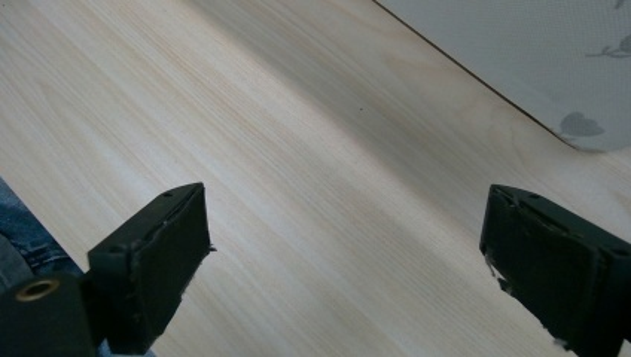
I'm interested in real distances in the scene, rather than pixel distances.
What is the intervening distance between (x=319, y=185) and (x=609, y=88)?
0.491 feet

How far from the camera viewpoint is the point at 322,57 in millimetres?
219

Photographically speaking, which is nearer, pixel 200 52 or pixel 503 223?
pixel 503 223

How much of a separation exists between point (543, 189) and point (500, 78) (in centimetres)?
7.1

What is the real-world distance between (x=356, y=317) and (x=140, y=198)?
160 mm

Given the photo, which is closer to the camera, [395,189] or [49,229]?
[395,189]

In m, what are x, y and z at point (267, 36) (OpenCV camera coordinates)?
(-0.034, -0.100, 0.226)

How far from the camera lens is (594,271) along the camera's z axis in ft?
0.20

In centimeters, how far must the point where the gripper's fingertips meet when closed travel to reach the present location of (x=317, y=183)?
9.4

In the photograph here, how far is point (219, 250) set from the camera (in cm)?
20.5

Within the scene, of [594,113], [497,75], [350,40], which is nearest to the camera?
[594,113]

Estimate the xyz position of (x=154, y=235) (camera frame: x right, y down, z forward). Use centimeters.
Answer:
(-3.4, 1.2, 6.8)

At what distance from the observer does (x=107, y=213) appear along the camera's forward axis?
0.716 feet

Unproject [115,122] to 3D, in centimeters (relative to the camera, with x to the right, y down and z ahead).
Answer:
(-14.2, -4.0, 22.9)

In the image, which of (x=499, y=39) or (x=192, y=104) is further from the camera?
(x=192, y=104)

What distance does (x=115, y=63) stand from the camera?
0.24 meters

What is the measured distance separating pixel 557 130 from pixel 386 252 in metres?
0.12

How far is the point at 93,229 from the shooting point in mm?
217

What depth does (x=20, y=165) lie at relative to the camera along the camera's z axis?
0.760ft

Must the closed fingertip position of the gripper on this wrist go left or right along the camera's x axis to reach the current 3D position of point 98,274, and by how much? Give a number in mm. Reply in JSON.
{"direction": "left", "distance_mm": 49}

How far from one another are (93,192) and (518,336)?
28.2cm

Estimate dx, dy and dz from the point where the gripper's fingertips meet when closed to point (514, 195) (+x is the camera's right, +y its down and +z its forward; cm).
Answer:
(4.3, -0.2, -2.9)

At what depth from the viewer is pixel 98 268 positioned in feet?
0.20

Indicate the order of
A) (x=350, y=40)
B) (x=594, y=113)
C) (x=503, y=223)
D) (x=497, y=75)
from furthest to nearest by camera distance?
(x=350, y=40) → (x=497, y=75) → (x=594, y=113) → (x=503, y=223)

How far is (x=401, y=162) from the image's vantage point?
20.2 centimetres

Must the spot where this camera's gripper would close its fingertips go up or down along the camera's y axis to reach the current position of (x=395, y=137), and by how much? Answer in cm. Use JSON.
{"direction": "up", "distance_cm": 3.2}
